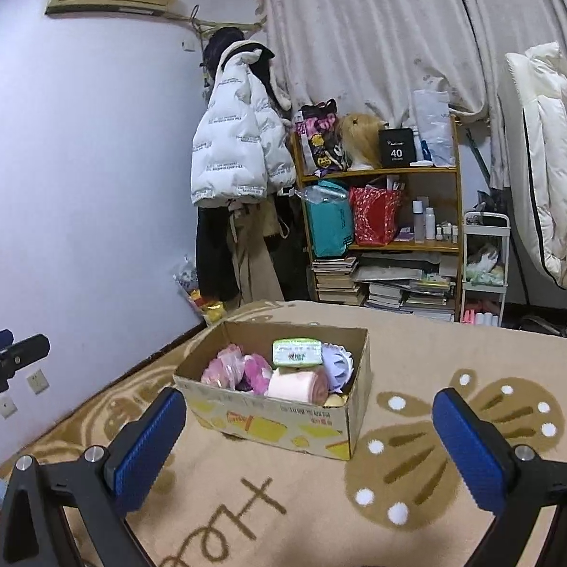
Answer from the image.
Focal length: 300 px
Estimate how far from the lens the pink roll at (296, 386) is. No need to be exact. 31 cm
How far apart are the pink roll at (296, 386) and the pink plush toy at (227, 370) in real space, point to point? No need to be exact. 15 cm
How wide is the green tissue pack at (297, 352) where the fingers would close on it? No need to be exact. 3 cm
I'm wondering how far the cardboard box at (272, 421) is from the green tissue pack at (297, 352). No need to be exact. 9 cm
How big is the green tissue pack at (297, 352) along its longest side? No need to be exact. 5 cm
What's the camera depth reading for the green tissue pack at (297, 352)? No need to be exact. 32 cm
